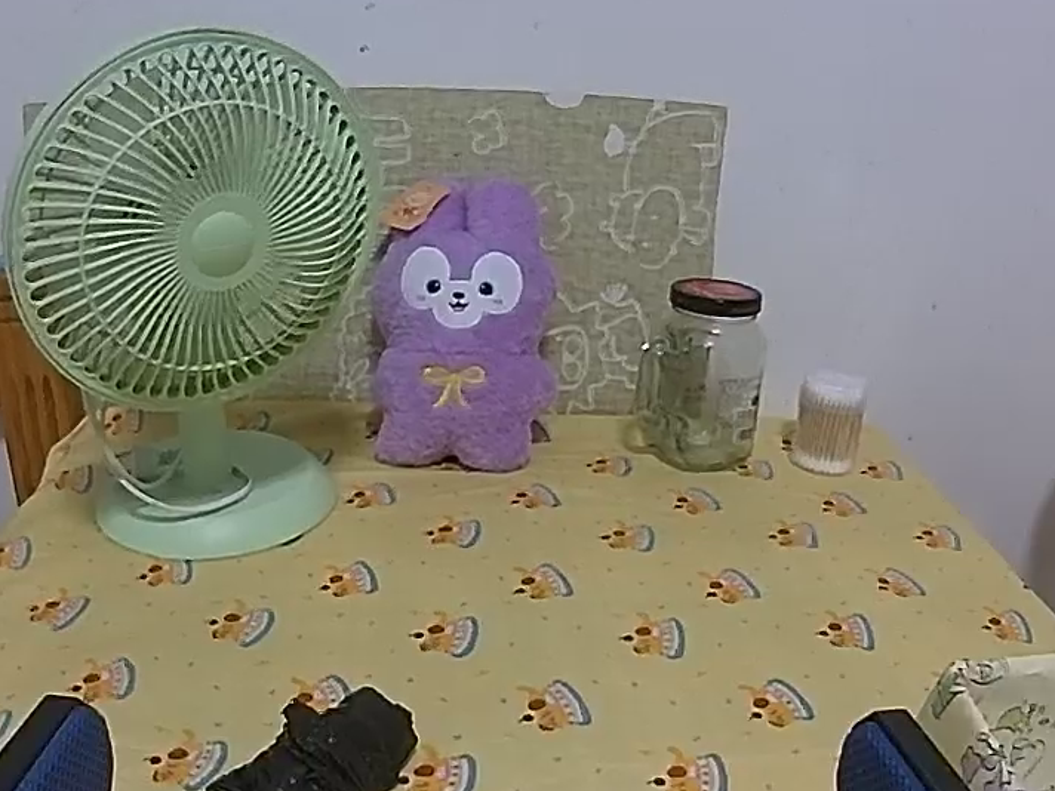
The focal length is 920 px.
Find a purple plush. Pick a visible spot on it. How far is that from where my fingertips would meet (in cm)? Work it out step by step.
Where the fingertips would meet: pixel (470, 685), depth ≈ 13.1 cm
Purple plush: pixel (466, 285), depth ≈ 67.1 cm
Forward = object depth - fingertip depth = 67.1 - 13.1 = 54.0 cm
Right of the fingertips ≈ -0.5 cm
Down from the fingertips ≈ -15.5 cm
Total distance = √(forward² + right² + down²) = √(54.0² + (-0.5)² + (-15.5)²) = 56.2 cm
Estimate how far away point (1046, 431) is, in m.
0.836
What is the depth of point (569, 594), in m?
0.538
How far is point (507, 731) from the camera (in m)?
0.426
